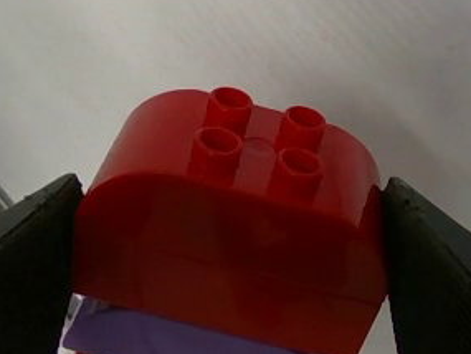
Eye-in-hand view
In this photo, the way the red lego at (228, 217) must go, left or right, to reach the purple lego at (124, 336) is left.
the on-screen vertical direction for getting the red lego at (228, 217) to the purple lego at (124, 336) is down
